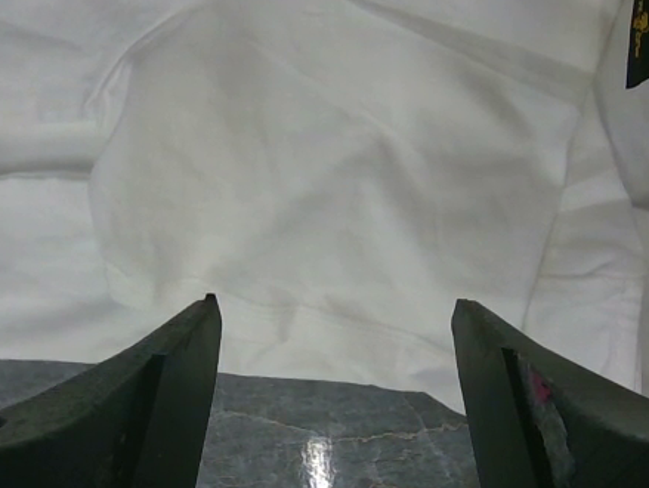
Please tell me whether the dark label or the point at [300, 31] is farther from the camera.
point at [300, 31]
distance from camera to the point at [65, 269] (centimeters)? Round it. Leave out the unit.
30
